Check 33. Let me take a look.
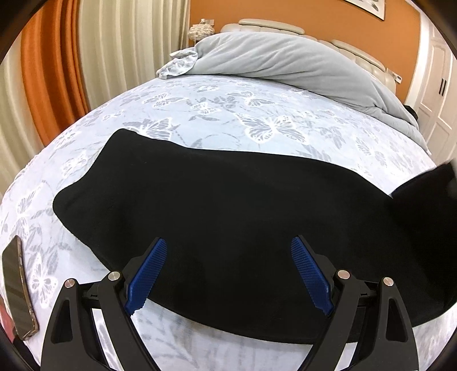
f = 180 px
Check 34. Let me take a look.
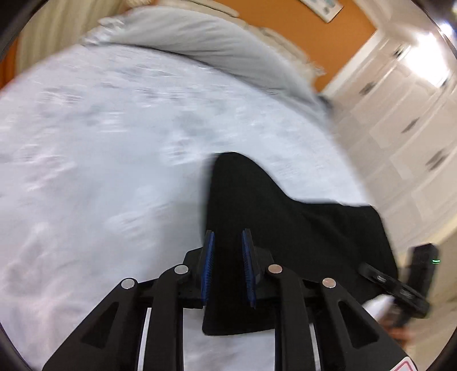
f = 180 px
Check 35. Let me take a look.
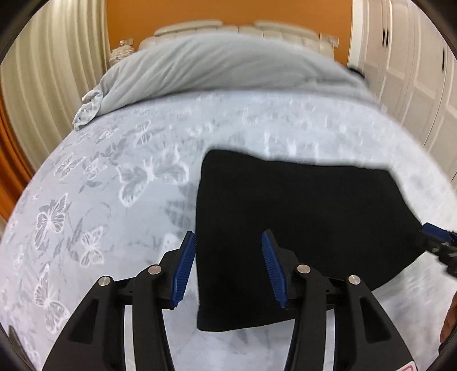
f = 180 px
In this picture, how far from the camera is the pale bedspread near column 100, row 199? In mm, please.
260 millimeters
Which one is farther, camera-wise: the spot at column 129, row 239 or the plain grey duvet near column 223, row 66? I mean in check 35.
the plain grey duvet near column 223, row 66
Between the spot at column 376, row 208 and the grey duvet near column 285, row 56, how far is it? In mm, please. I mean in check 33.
711 millimeters
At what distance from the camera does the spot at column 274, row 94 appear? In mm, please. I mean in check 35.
629 millimeters
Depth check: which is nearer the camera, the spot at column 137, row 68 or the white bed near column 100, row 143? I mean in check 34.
the white bed near column 100, row 143
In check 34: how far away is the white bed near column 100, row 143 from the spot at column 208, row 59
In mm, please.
753 millimeters
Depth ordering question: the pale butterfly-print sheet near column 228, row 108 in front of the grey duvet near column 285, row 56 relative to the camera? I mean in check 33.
yes
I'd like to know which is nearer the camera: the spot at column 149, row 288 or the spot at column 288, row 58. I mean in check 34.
the spot at column 149, row 288
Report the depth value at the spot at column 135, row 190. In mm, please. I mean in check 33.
171 millimeters
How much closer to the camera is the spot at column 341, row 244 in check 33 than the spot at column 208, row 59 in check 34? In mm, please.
528 millimeters
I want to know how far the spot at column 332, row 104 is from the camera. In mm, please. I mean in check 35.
601 millimeters
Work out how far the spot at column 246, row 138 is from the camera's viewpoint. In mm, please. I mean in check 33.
305 millimeters
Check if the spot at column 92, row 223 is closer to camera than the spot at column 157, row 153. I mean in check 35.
yes
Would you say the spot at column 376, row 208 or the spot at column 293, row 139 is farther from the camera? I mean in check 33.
the spot at column 293, row 139
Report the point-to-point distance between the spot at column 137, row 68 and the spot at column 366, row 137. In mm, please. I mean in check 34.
2000 millimeters
